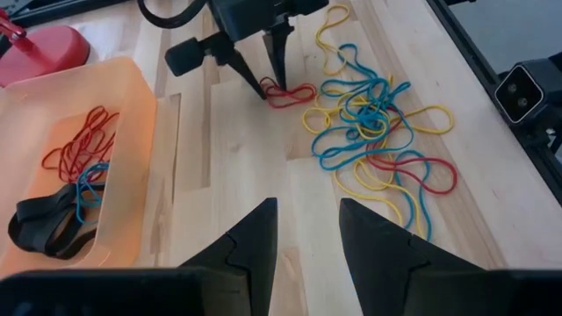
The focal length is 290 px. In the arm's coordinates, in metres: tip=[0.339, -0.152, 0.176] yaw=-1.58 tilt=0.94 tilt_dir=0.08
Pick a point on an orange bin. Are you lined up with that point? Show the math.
Orange bin: pixel (49, 99)
Going straight down, the gripper lands at: (319, 287)
Gap right in the picture ~ -0.352 m
Gap up in the picture ~ 0.242 m
Picture right, in the arm's axes = (cos(yaw), sin(yaw)) = (cos(-1.58), sin(-1.58)) = (-0.009, -1.000)
Picture up, in the arm's axes = (-sin(yaw), cos(yaw)) = (1.000, -0.009)
Move = gap right * picture right + gap up * picture up = -0.352 * (-0.009, -1.000) + 0.242 * (1.000, -0.009) = (0.245, 0.350) m
New position = tip + move = (0.339, -0.152) + (0.245, 0.350) = (0.584, 0.198) m
Length of the move = sqrt(0.245**2 + 0.350**2) = 0.427 m
Lined up (within 0.02 m)? 0.427 >= 0.02, so no
